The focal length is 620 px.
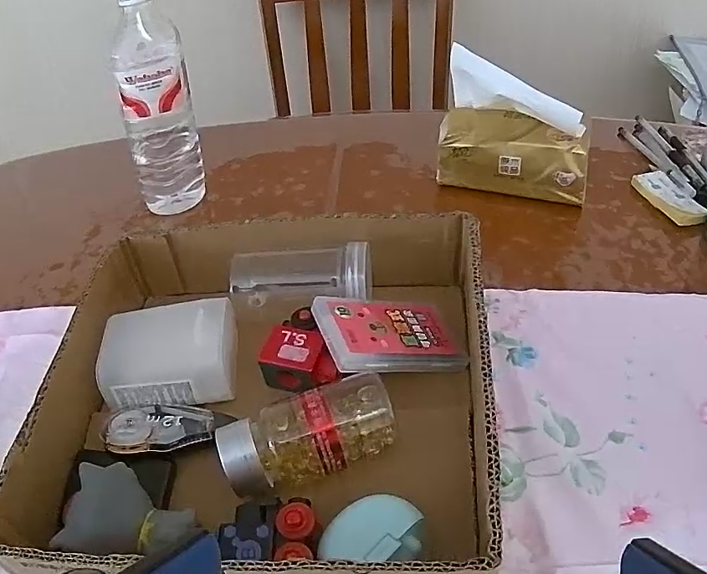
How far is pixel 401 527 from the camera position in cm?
28.3

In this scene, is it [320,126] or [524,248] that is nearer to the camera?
[524,248]

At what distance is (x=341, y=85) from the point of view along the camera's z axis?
1.26 meters

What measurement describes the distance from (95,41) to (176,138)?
0.94 metres

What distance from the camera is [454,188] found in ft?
1.83

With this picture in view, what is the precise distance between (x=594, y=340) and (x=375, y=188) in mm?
251

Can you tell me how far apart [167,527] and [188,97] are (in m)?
0.38

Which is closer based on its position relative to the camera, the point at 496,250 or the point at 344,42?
the point at 496,250

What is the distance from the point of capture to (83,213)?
0.60m

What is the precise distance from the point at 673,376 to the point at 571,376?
0.07 metres

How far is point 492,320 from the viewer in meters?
0.43

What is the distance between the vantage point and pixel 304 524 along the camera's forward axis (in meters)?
0.28

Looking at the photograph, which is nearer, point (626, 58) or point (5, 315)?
point (5, 315)

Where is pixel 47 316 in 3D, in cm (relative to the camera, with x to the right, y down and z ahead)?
(-25.5, 1.5, 47.4)

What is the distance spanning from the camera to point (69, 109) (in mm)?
1354

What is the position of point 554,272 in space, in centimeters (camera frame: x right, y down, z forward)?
(15.4, -1.4, 46.6)

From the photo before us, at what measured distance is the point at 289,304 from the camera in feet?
1.33

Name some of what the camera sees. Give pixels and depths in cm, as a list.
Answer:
- cardboard box (479, 371): 31.2 cm
